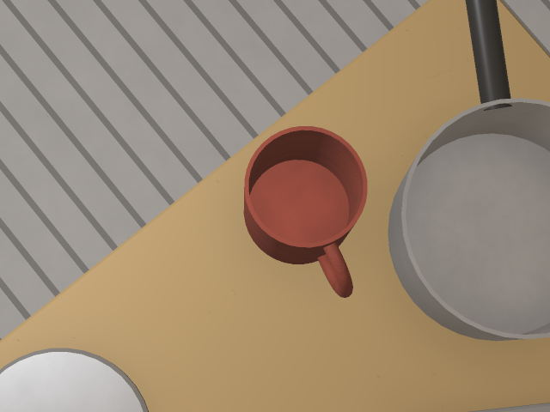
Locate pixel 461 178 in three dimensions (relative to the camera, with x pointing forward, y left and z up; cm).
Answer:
(90.7, -14.6, 2.2)

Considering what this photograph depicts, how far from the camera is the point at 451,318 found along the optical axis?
82.0cm

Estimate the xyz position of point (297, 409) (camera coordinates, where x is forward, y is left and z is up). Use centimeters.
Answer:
(88.0, -1.7, -15.4)

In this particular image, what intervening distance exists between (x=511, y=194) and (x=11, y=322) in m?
0.81

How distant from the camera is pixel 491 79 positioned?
0.82 metres

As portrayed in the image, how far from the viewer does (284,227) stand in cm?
89.7

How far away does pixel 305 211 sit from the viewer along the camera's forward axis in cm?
89.9

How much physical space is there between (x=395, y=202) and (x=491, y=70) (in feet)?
0.40

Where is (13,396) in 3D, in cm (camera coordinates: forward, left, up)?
(86.1, 19.3, -14.1)

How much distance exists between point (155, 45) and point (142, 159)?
0.16 m

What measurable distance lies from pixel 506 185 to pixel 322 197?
0.472 ft

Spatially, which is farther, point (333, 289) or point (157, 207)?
point (157, 207)

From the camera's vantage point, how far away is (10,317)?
149.8cm

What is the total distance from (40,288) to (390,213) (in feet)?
2.40

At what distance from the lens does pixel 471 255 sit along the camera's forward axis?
898 millimetres

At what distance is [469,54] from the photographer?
3.041ft

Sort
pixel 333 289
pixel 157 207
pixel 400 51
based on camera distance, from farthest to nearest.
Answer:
pixel 157 207 > pixel 400 51 > pixel 333 289

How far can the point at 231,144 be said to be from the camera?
1.54 m

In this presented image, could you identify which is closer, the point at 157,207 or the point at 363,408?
the point at 363,408

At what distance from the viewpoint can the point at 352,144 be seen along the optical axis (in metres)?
0.91

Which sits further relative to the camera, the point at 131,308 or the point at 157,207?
the point at 157,207

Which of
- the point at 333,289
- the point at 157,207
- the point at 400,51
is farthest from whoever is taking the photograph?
the point at 157,207

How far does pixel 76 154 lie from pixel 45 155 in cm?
4.2
